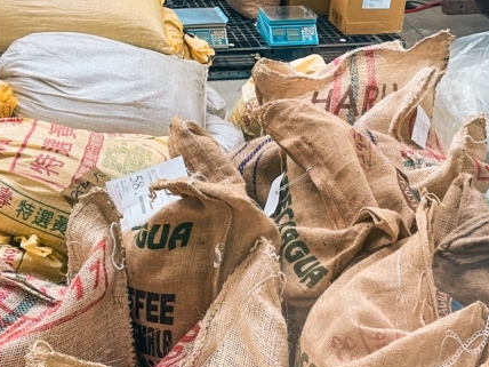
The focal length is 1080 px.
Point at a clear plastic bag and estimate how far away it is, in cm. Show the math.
Location: (478, 90)
Edges: (481, 32), (487, 159)
Apparent size = √((487 - 481)² + (159 - 32)²) = 127 px
Actual size ≈ 38.3 cm
Distance from the camera = focal length × actual size / apparent size = 1080 × 38.3 / 127 = 325.7 cm
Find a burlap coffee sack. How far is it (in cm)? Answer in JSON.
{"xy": [189, 245], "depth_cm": 200.0}
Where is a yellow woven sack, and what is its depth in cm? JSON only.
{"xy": [71, 7], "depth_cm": 324.7}
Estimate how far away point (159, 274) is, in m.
2.00
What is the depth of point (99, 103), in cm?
282.8
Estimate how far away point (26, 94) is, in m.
2.82
